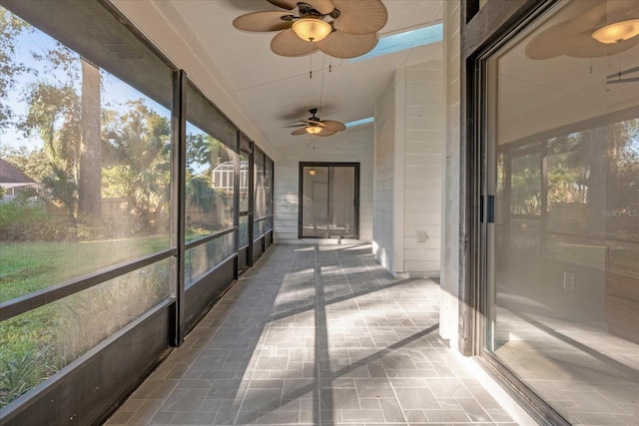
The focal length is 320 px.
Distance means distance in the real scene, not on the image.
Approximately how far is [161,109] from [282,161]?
6.68 meters

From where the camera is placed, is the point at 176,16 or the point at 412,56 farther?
the point at 412,56

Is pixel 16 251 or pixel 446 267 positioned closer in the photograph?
pixel 16 251

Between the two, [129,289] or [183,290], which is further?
[183,290]

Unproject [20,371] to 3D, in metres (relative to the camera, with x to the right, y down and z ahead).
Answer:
(-1.24, 0.66, 1.34)

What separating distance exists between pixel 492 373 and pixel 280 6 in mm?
2845

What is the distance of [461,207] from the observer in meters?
2.46

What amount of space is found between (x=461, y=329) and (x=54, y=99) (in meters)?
2.85

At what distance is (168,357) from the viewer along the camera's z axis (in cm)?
249

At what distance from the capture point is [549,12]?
5.70 feet

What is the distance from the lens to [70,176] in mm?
1621

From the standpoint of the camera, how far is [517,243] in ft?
7.06

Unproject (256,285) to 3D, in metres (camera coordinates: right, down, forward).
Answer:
(-0.91, 1.04, 4.63)

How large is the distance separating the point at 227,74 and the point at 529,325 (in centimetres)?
383

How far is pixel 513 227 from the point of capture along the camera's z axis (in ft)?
7.09

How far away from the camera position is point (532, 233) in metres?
2.05

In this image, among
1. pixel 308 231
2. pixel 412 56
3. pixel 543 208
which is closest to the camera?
pixel 543 208

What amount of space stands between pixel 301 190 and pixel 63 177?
7.77 metres

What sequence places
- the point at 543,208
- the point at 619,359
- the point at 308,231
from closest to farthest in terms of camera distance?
the point at 619,359 → the point at 543,208 → the point at 308,231

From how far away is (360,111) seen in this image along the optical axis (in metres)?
7.20

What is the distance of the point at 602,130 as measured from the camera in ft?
5.24

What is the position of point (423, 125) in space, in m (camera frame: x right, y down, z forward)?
(1.68, -1.41, 5.21)

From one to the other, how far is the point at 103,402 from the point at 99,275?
709mm
